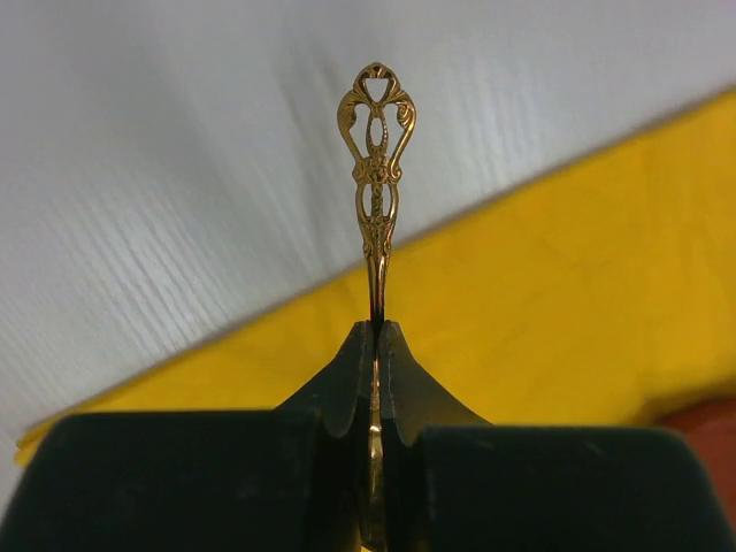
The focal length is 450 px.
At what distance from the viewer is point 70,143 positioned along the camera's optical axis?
13.7 centimetres

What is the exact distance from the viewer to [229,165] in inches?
5.78

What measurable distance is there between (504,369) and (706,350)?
0.102m

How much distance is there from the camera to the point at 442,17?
0.139 meters

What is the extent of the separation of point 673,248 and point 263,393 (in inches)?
7.07

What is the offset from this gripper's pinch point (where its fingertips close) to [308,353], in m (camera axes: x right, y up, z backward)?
(-0.027, -0.011, -0.029)

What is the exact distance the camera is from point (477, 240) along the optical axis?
6.71 inches

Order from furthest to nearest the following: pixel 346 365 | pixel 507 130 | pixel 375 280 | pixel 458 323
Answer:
pixel 458 323, pixel 507 130, pixel 375 280, pixel 346 365

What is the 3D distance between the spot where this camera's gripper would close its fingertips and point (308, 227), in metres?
0.045

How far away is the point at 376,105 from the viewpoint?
128mm

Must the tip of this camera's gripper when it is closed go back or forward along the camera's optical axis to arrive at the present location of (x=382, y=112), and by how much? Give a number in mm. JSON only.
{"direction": "back", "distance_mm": 20}

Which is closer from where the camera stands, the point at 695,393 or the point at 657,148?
the point at 657,148

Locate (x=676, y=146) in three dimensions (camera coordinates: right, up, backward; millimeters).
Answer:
(114, 49, -167)

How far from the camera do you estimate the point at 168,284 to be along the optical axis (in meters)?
0.160

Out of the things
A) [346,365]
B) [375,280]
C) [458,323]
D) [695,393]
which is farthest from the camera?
[695,393]

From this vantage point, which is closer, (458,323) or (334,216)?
(334,216)

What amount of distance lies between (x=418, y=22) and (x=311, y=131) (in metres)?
0.047

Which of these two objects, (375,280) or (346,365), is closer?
(346,365)

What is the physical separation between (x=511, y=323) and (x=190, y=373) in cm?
13.1

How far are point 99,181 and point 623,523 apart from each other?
0.529 ft

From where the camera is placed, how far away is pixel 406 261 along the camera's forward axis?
16.9 centimetres

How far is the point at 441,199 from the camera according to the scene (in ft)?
0.532

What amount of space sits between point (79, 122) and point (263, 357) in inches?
3.94

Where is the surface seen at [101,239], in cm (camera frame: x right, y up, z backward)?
(-9.2, 1.2, -15.0)

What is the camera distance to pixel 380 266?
5.28 inches

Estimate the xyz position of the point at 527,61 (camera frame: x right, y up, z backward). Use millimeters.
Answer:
(51, 71, -148)

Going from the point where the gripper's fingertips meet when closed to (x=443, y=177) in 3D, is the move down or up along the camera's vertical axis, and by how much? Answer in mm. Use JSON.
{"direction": "up", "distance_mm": 54}
